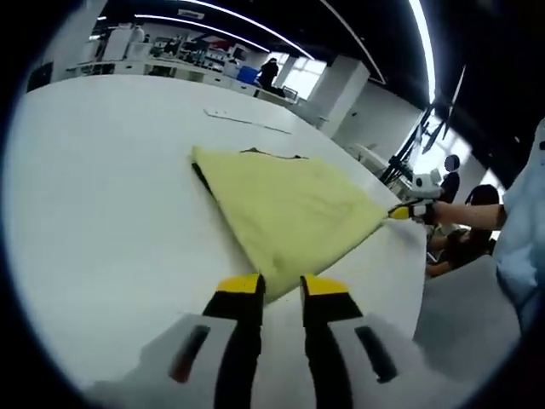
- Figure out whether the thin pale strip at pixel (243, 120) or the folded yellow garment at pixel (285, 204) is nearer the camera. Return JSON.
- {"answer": "folded yellow garment"}
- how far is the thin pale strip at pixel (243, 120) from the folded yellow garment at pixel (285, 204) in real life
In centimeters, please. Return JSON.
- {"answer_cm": 34.2}
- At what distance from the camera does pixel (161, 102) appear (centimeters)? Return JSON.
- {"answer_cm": 32.8}
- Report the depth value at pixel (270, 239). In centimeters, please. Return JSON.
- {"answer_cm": 16.7}
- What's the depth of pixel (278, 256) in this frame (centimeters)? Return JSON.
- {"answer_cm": 15.5}
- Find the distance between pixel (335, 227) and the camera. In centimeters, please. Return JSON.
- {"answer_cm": 24.0}
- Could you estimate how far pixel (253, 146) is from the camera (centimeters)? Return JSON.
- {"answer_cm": 34.4}
